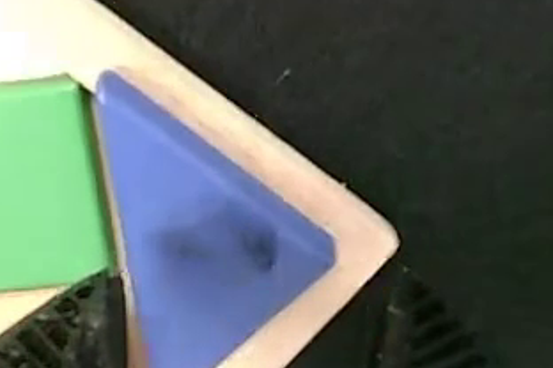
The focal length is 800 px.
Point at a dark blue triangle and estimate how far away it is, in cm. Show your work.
Location: (220, 253)
Opposite edges: (123, 243), (291, 207)
Size in pixels = √((291 − 123)² + (243 − 207)²) = 172 px
Real size ≈ 2.9 cm
Distance = focal length × real size / size in pixels = 800 × 2.9 / 172 = 13.5 cm
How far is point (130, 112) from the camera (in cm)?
12.6
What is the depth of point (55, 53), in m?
0.126
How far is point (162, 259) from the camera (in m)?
0.138
